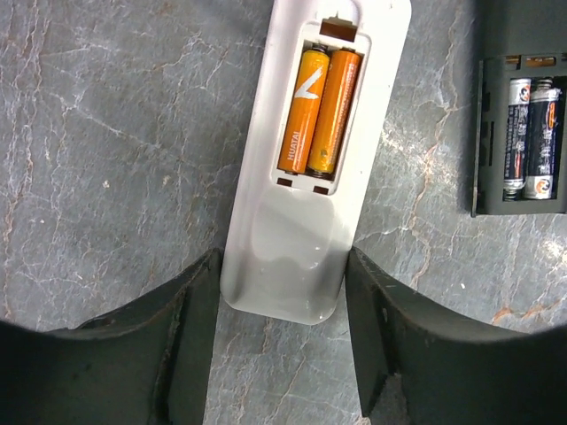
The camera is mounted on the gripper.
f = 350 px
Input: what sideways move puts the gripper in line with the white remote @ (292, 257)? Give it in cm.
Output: Right 0.4 cm.
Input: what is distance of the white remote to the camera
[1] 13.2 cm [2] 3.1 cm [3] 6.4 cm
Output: [1] 13.2 cm
